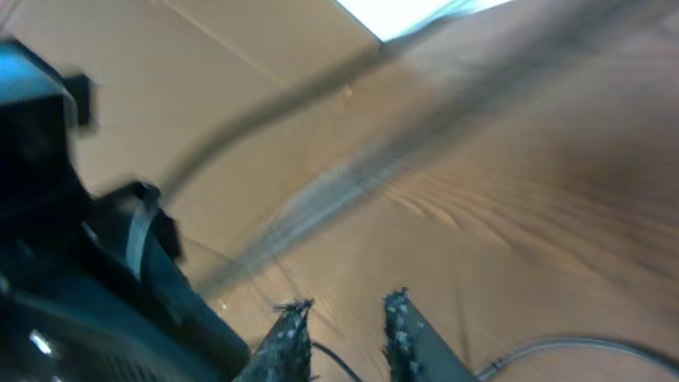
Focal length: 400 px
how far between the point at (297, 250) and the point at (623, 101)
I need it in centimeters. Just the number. 51.9
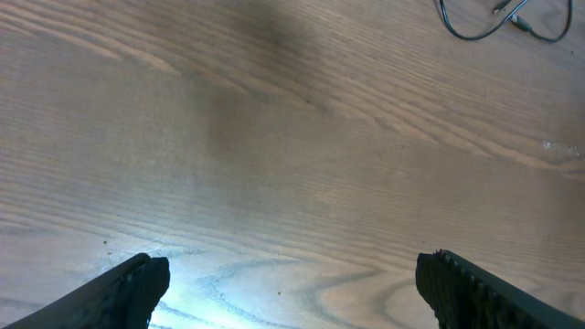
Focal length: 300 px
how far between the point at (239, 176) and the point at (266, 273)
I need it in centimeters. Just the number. 11.3
